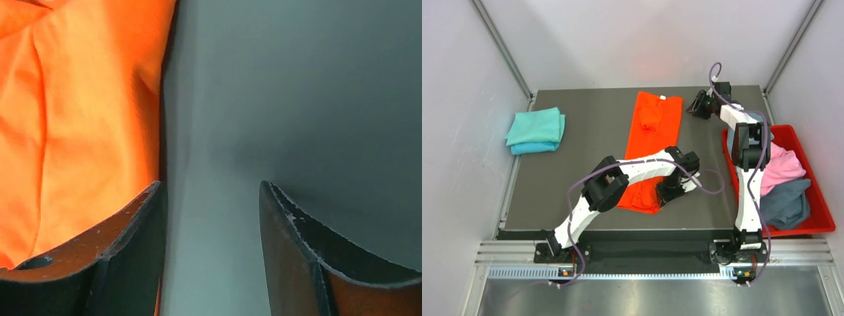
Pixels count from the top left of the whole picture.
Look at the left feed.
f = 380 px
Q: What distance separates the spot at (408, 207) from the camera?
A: Approx. 0.122m.
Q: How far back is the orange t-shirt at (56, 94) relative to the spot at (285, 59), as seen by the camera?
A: Approx. 0.061m.
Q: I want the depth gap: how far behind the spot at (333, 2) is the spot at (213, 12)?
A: Approx. 0.028m.
